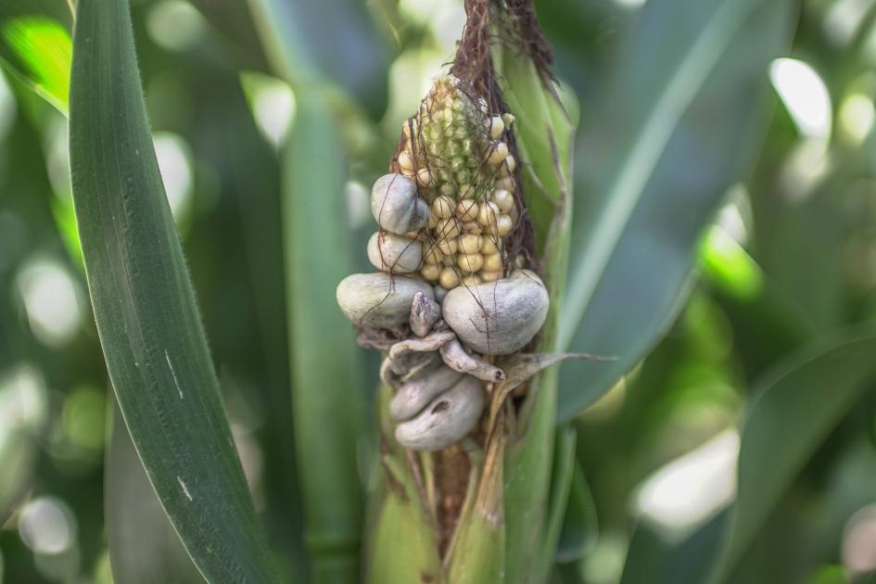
> What's the distance between the corn cob at (446, 267) and pixel (328, 401), in mm? Answer in a sentence.
As the crow flies, the corn cob at (446, 267) to pixel (328, 401) is 115 mm.
> Which is the closer of the two, the corn cob at (446, 267) or pixel (328, 401)? Answer in a sentence.
Looking at the corn cob at (446, 267) and pixel (328, 401), what sits nearer the lens is the corn cob at (446, 267).
> Depth estimate for pixel (630, 326), please. [mm] Answer in a sentence.
Pixel (630, 326) lies at roughly 644 mm from the camera.
> Find the distance between pixel (726, 79) and the camera. [mm] Answer in a sentence.
The distance between the camera and pixel (726, 79) comes out to 685 mm.
> depth of pixel (108, 20)
[mm] Answer in a sentence.
The estimated depth of pixel (108, 20) from the camera is 436 mm.
> In three-dimensional space, how far apart are pixel (726, 79) and pixel (630, 326), in mm? Answer in a sentence.
The straight-line distance between pixel (726, 79) and pixel (630, 326) is 155 mm.
